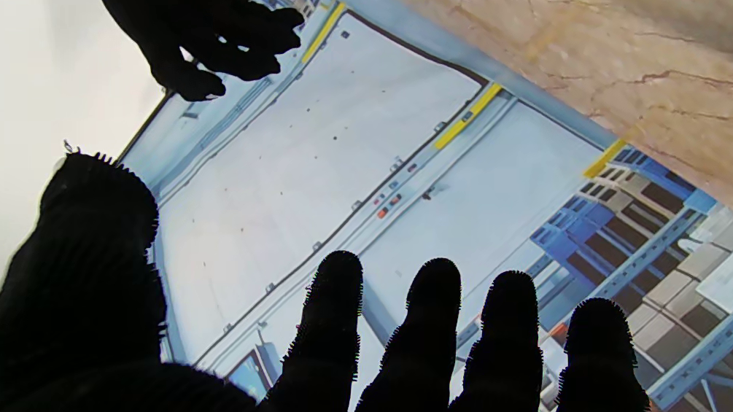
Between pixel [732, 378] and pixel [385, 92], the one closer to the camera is pixel [732, 378].
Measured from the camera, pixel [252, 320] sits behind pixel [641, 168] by 21 centimeters.
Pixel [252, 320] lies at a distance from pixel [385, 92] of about 48 centimeters.
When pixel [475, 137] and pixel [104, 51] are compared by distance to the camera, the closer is pixel [475, 137].
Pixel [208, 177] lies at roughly 98 centimeters from the camera.
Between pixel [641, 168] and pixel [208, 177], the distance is 88 centimeters.
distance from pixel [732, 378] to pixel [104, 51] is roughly 148 centimeters
